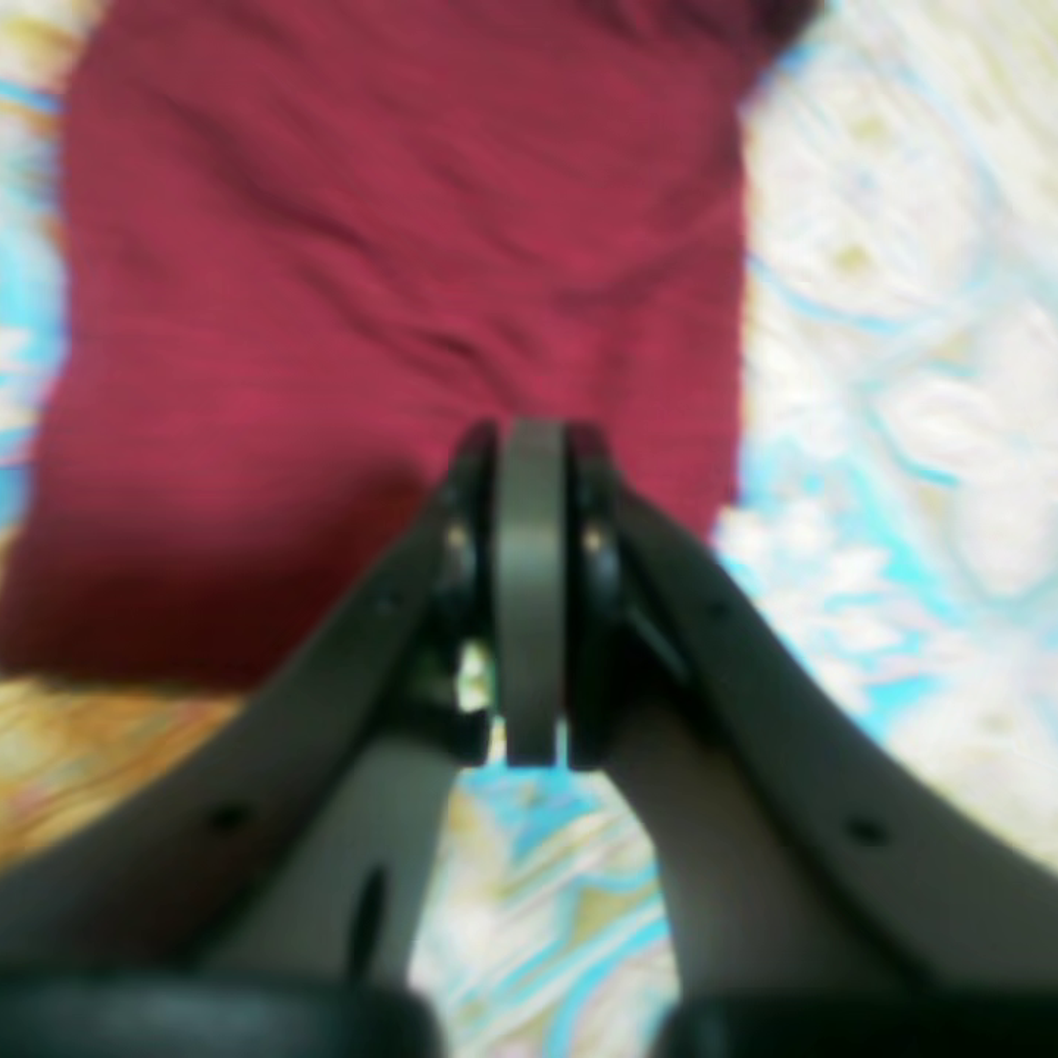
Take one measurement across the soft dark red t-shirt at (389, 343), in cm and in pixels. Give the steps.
True size ≈ 18.4 cm
Endpoints: (69, 343), (738, 343)
Size in the image = 738 - 69 = 669 px
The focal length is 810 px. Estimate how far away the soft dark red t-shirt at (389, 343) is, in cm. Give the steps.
Distance = focal length × true size / size in the image = 810 × 18.4 / 669 = 22.3 cm
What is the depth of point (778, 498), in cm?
22.7
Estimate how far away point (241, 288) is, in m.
0.222
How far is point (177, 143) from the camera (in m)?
0.224
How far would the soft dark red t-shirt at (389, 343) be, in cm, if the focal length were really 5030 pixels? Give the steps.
Distance = focal length × true size / size in the image = 5030 × 18.4 / 669 = 138.3 cm
